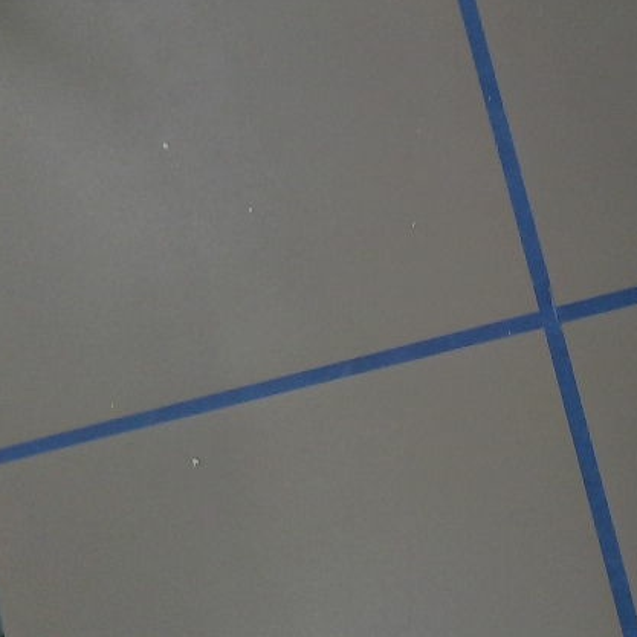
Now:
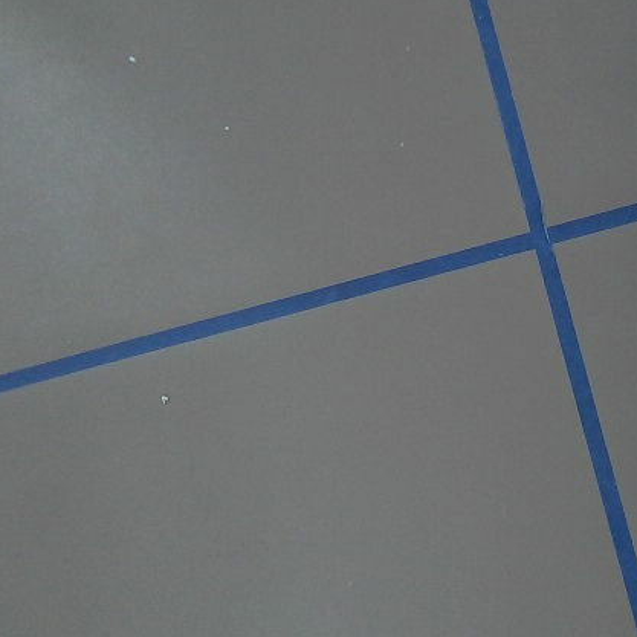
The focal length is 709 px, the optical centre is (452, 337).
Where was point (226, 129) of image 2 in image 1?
[251, 210]
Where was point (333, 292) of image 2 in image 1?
[349, 367]
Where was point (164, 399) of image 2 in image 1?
[194, 462]
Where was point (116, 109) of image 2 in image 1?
[153, 191]
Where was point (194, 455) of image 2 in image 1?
[222, 518]
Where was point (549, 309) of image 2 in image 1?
[556, 387]
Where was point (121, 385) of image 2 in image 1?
[157, 450]
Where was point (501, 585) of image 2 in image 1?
out of view
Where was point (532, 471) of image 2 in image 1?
[538, 546]
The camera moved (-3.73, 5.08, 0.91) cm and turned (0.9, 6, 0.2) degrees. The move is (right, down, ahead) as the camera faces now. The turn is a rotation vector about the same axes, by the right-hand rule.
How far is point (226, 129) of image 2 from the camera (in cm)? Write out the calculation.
In image 1: (251, 210)
Lens distortion: small
Without the rotation = (251, 210) rotated by (-0.9, -6, -0.2) degrees = (168, 218)
Shift in y = 218 - 129 = 89 px
Pixels from centre = 218 - 337 = -119 px
Depth = (focal length × move down - pixels from centre × move ahead) / shift = (709 × 5.08 - (-119) × 0.91) / 89 = (3601.72 - (-108.29)) / 89 = 3710.01 / 89 = 41.7 cm
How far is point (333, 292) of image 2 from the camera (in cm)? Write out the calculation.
In image 1: (349, 367)
Lens distortion: small
Without the rotation = (349, 367) rotated by (-0.9, -6, -0.2) degrees = (272, 379)
Shift in y = 379 - 292 = 87 px
Pixels from centre = 379 - 337 = 42 px
Depth = (focal length × move down - pixels from centre × move ahead) / shift = (709 × 5.08 - 42 × 0.91) / 87 = (3601.72 - 38.22) / 87 = 3563.5 / 87 = 41.0 cm
